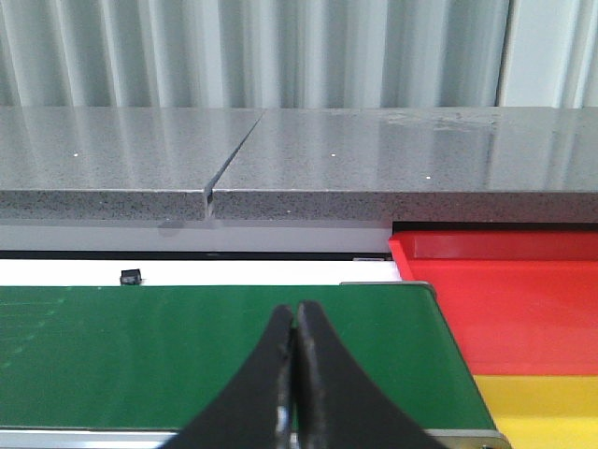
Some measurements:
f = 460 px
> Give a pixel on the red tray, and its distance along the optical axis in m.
(x=509, y=309), 0.467 m
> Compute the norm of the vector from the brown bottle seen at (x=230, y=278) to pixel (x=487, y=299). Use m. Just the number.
no brown bottle in view
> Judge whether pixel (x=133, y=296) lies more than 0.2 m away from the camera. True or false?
true
